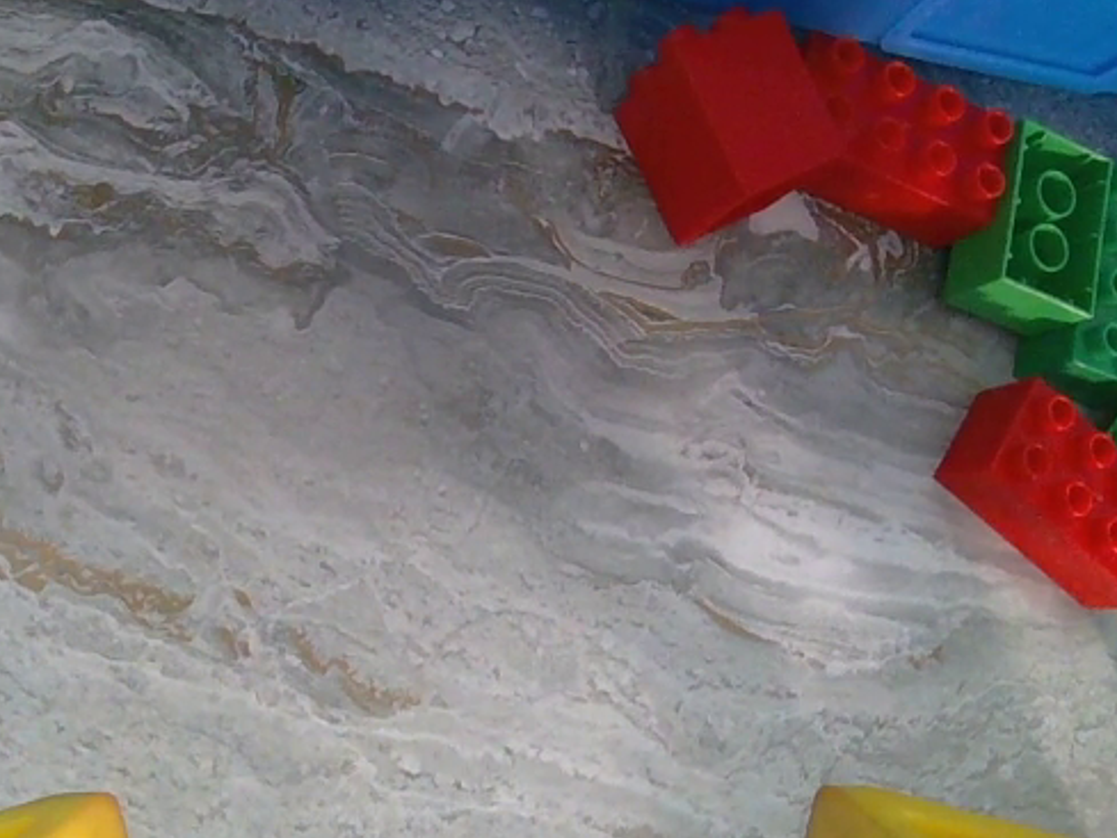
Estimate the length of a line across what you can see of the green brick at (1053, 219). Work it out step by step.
True size ≈ 5.2 cm
Edges: (1000, 325), (1087, 152)
Size in the image = √((1087 − 1000)² + (325 − 152)²) = 194 px
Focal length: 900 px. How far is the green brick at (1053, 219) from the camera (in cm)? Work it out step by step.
Distance from the camera = focal length × true size / size in the image = 900 × 5.2 / 194 = 24.1 cm
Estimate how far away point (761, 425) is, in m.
0.23
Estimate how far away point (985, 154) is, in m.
0.24
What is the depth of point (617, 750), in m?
0.21
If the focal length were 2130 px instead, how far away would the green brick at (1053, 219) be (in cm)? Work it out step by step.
Distance from the camera = focal length × true size / size in the image = 2130 × 5.2 / 194 = 57.1 cm
